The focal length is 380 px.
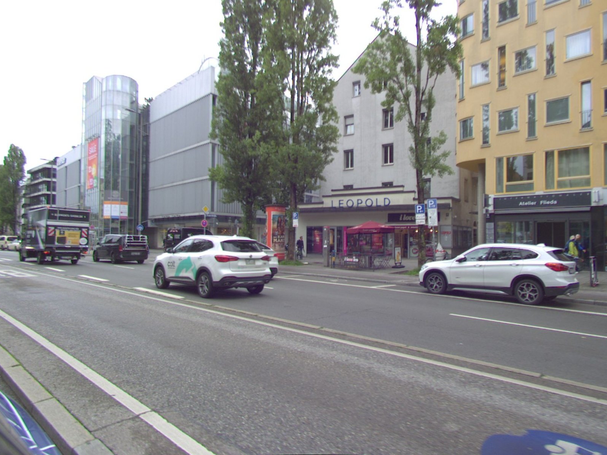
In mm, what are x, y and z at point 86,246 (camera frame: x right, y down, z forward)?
(-12458, 1041, 22227)

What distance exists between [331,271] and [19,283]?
42.1 feet

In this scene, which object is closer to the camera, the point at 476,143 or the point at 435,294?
the point at 435,294

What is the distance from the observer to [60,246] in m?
21.2

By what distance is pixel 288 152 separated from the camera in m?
23.0

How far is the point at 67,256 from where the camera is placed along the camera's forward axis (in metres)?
21.7

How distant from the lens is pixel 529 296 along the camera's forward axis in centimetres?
972

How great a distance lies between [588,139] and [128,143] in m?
52.2

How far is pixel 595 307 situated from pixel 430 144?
10.7 meters

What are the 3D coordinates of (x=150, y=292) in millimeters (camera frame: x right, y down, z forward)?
(-4457, 1840, 11249)

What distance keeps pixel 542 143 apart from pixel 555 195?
276 centimetres

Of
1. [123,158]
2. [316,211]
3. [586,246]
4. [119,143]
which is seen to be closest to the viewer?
[586,246]

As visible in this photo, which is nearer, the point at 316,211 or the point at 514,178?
the point at 514,178

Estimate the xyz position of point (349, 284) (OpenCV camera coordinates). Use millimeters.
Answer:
(1850, 2189, 14898)

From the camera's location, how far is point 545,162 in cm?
1949

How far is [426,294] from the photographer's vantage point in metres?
11.8

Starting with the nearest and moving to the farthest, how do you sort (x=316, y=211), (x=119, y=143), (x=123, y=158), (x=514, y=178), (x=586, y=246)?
(x=586, y=246), (x=514, y=178), (x=316, y=211), (x=119, y=143), (x=123, y=158)

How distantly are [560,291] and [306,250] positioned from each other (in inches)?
1003

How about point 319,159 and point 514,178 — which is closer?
point 319,159

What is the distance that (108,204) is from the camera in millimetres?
51799

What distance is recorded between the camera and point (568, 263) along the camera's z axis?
30.9ft

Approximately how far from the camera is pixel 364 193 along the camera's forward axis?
103 ft

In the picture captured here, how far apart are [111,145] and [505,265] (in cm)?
5352
